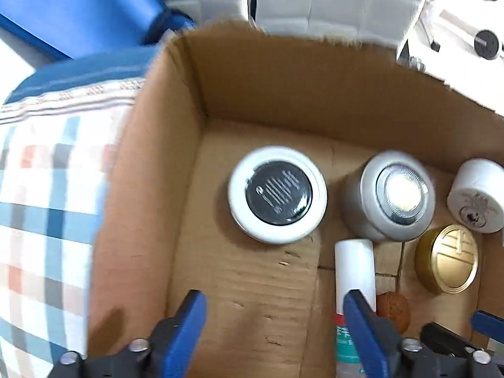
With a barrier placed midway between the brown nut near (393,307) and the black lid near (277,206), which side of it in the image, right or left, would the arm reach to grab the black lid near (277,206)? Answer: Left.
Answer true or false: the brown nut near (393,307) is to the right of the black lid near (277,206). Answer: True.
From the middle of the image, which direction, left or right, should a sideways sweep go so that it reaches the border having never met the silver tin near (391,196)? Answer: Left.
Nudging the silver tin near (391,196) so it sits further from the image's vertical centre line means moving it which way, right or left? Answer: Right.
